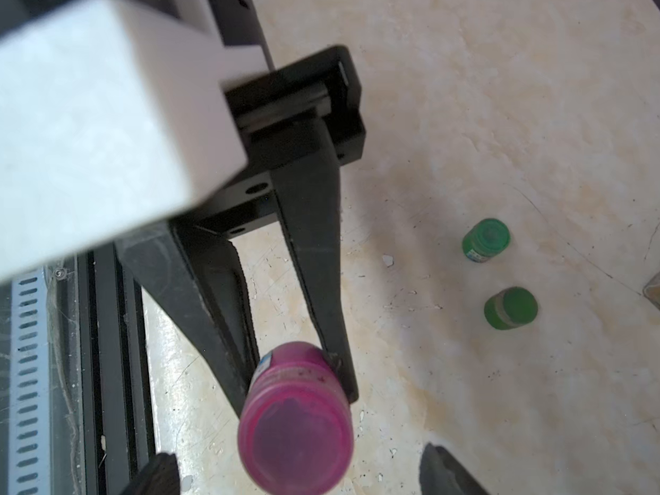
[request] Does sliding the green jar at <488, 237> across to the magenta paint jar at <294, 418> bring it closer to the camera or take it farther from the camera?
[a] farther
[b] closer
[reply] [b] closer
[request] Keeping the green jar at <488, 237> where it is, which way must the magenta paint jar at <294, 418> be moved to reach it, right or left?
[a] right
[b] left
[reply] [a] right
